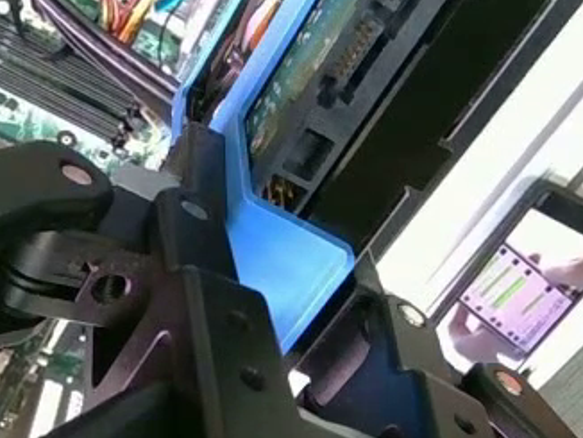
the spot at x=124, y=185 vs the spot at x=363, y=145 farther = spot at x=363, y=145
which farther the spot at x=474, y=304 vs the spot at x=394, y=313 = spot at x=474, y=304
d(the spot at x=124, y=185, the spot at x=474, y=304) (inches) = 16.4
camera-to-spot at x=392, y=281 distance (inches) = 19.6
